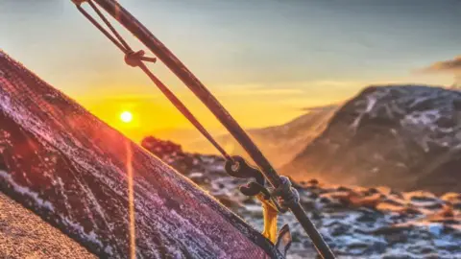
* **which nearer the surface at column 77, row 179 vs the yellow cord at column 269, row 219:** the surface at column 77, row 179
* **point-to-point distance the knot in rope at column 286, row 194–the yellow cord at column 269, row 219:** 25 mm
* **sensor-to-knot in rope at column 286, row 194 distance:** 749 mm
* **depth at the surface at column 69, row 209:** 517 mm
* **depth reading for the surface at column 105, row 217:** 536 mm
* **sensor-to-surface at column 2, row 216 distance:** 673 mm
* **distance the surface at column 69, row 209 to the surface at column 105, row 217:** 26 mm
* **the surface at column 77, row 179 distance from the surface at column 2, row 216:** 164 mm
